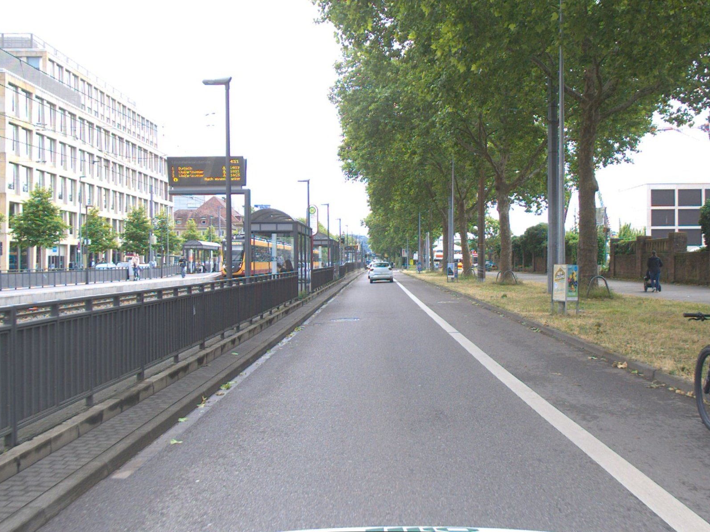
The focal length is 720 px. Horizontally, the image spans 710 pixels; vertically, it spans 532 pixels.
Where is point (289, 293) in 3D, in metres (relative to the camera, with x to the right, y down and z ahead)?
(-1.95, 0.79, 21.42)

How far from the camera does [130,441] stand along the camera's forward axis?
591 cm

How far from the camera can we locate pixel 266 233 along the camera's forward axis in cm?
2707

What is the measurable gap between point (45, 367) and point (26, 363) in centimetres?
35

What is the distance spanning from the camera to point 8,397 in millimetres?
5111

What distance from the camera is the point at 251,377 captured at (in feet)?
32.7

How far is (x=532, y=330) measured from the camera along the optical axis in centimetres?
1482

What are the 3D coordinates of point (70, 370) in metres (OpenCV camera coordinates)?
(-2.35, 0.82, 6.04)

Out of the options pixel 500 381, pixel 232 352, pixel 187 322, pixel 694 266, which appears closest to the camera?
pixel 500 381

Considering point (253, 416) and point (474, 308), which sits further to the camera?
point (474, 308)

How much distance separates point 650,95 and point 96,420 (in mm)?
24600

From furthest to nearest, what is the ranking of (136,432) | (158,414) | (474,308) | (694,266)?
(694,266), (474,308), (158,414), (136,432)

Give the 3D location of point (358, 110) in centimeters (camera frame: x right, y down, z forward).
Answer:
(19, -727, 3504)

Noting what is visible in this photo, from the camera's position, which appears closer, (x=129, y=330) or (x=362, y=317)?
(x=129, y=330)

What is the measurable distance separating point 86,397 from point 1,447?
155cm

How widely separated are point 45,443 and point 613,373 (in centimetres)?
710

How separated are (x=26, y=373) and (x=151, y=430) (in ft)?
4.36

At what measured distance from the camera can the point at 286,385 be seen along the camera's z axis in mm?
9218

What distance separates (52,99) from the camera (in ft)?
265

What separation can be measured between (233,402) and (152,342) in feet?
3.98

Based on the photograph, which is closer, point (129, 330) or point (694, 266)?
point (129, 330)

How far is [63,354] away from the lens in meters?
5.97

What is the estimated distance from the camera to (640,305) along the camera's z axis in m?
19.5
